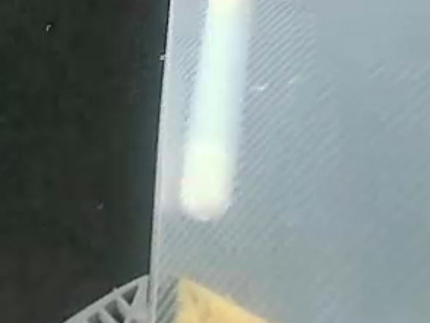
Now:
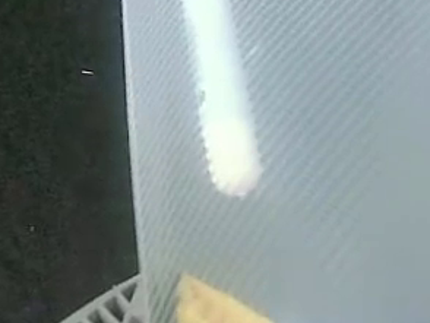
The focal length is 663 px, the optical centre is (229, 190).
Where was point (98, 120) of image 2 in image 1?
hidden
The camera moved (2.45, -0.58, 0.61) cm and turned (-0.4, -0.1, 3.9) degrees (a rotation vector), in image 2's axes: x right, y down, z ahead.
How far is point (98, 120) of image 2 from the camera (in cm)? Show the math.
Same point in image 1: hidden, so can't triangulate
Depth ≈ 23.8 cm
